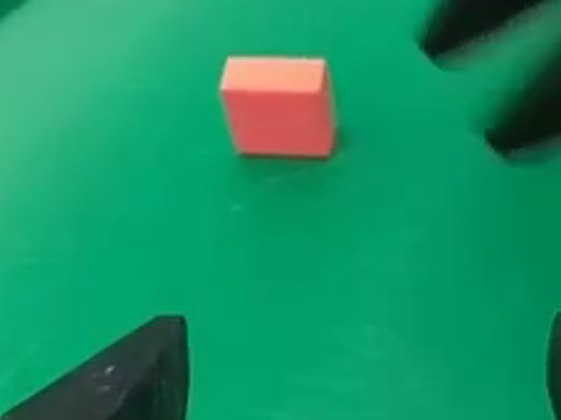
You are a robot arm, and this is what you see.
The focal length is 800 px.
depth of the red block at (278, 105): 24.5 cm
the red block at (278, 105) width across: 3.3 cm
